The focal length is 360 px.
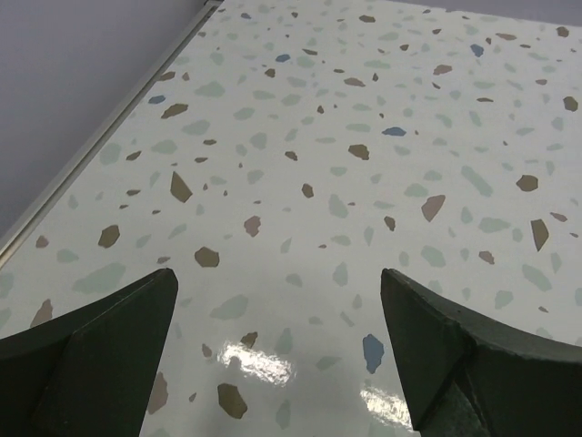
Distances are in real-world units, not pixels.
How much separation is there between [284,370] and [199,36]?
1.176 feet

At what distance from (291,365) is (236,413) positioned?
1.52 inches

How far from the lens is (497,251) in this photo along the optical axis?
0.239 meters

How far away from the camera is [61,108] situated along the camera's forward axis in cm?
31.0

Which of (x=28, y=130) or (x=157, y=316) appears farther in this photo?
(x=28, y=130)

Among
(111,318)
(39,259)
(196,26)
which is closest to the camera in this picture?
(111,318)

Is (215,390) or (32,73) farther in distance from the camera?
(32,73)

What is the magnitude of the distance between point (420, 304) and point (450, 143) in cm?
22.7

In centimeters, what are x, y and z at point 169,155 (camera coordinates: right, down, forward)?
(-10.6, -5.5, 29.5)

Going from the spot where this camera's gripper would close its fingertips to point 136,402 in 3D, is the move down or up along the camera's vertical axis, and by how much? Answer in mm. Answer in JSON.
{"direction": "down", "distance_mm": 33}

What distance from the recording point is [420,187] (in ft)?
0.887

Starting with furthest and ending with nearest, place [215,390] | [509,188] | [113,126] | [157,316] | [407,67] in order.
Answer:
[407,67] > [113,126] > [509,188] > [215,390] > [157,316]

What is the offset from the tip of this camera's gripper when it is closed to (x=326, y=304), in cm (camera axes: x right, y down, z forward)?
(2.7, 2.8, 7.4)

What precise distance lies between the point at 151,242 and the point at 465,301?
21.4 cm

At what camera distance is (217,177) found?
28.1cm

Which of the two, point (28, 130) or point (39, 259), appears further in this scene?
point (28, 130)

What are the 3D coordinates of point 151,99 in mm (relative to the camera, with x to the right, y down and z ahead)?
(-138, -115, 334)

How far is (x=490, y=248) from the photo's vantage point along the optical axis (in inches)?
9.47

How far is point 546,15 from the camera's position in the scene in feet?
1.278

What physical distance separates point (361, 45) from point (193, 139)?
0.207 meters

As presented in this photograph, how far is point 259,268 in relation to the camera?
237 mm

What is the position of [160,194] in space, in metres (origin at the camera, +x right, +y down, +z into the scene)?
(-0.105, -0.021, 0.273)

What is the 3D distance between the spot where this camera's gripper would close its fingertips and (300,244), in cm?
9.9

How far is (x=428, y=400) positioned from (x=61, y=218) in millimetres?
275

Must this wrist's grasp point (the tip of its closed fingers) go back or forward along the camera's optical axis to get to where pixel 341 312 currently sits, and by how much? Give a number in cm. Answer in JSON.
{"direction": "forward", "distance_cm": 7.1}

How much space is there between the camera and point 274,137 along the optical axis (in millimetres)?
303

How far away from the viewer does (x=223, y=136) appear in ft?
1.001
